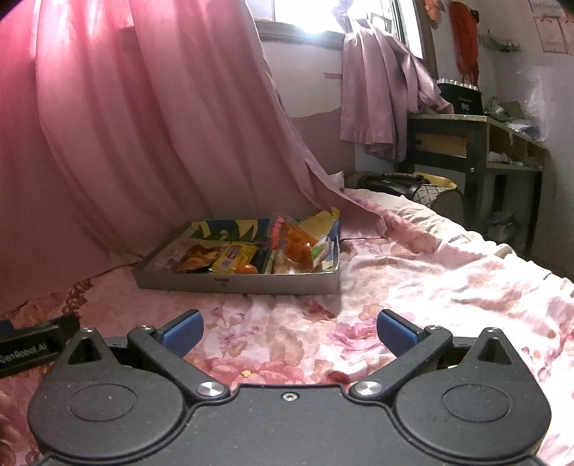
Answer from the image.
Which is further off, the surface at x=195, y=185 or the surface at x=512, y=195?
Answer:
surface at x=512, y=195
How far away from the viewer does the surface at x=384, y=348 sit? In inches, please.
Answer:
10.8
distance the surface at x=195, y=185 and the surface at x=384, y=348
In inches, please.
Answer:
20.6
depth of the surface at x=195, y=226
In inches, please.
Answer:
24.8
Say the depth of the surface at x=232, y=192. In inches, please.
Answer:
23.5
